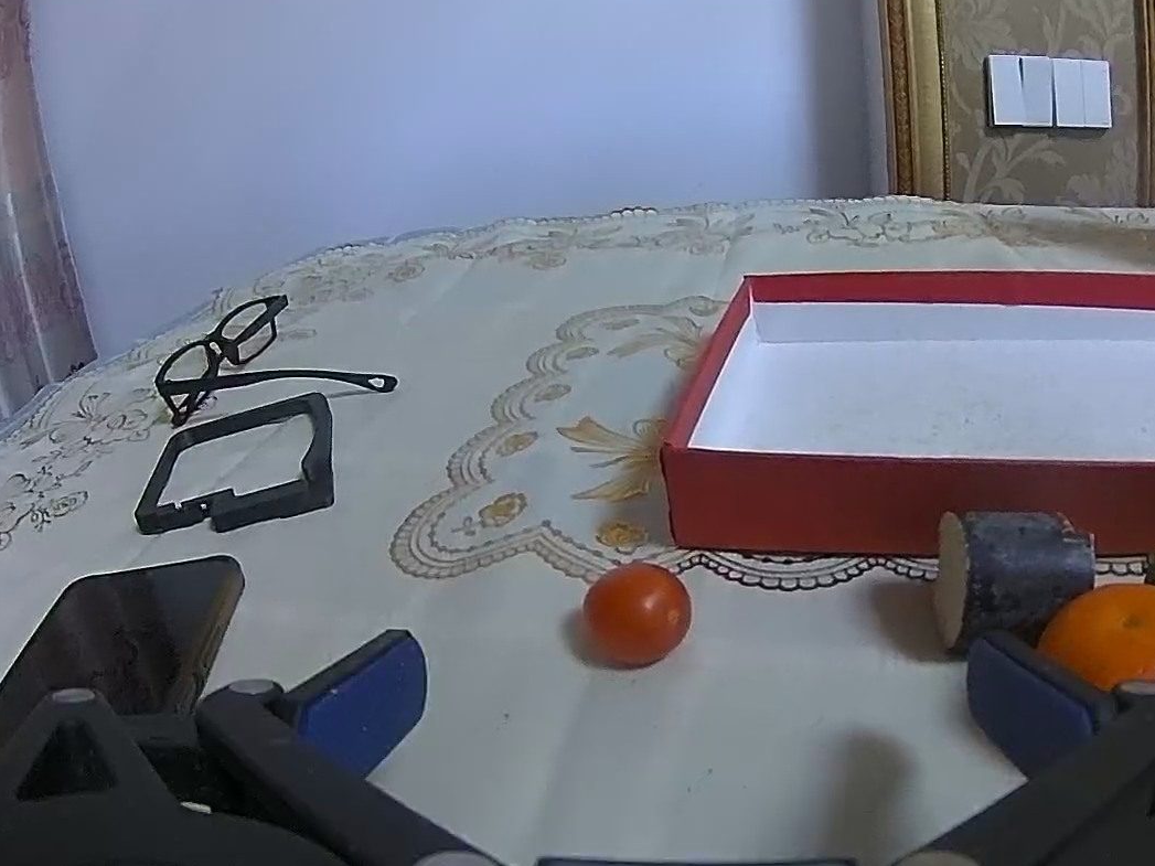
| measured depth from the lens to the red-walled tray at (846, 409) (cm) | 33.0 |
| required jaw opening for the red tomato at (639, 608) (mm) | 27 |
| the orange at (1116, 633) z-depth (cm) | 15.3 |
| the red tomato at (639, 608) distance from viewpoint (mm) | 199 |
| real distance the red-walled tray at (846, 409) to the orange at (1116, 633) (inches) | 7.4 |
